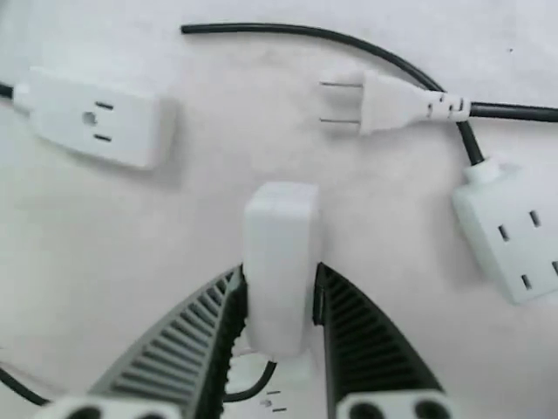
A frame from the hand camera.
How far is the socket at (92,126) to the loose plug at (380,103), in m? 0.099 meters.
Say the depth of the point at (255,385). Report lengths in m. 0.190 meters.
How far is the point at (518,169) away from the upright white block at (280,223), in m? 0.090 meters.
